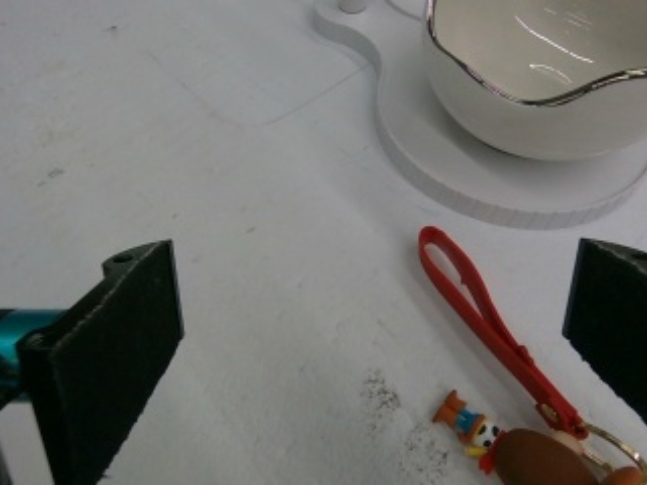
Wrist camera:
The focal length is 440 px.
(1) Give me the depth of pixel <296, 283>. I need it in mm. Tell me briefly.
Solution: From the lens, pixel <296, 283> is about 218 mm away.
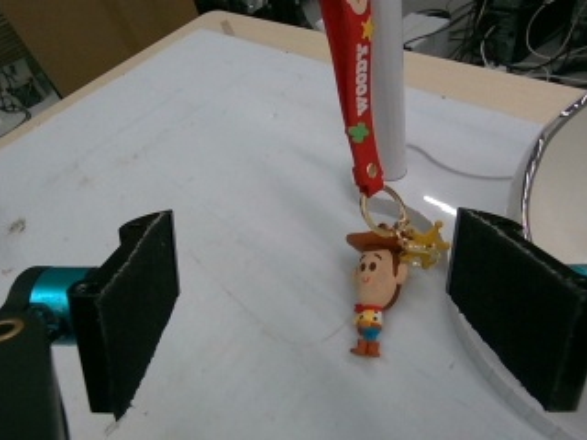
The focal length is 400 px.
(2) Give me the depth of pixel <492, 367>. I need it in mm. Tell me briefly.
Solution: From the lens, pixel <492, 367> is about 187 mm away.
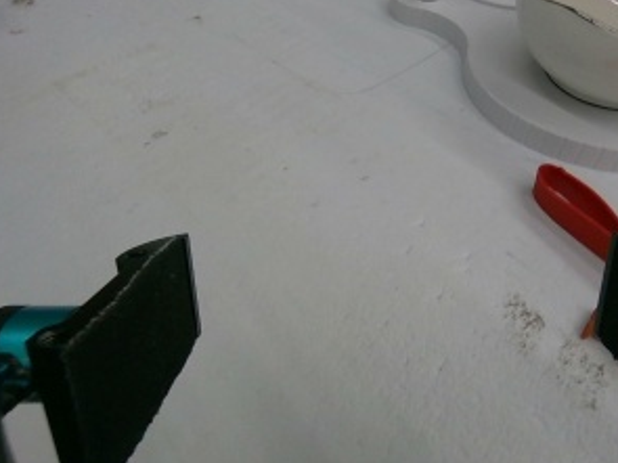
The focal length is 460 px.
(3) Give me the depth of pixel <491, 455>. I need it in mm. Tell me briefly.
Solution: From the lens, pixel <491, 455> is about 153 mm away.
